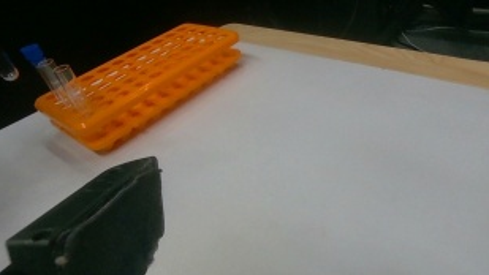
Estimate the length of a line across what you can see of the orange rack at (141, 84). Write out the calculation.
Real span ≈ 23.7 cm
Opposite edges: (62, 130), (236, 40)
Span in pixels = √((236 - 62)² + (130 - 40)²) = 196 px
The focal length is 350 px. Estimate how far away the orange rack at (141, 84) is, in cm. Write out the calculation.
Distance = focal length · real span / span in pixels = 350 · 23.7 / 196 = 42.3 cm
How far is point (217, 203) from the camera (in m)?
0.302
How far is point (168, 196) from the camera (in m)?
0.317
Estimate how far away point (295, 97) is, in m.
0.413
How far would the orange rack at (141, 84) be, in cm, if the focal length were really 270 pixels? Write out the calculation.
Distance = focal length · real span / span in pixels = 270 · 23.7 / 196 = 32.6 cm
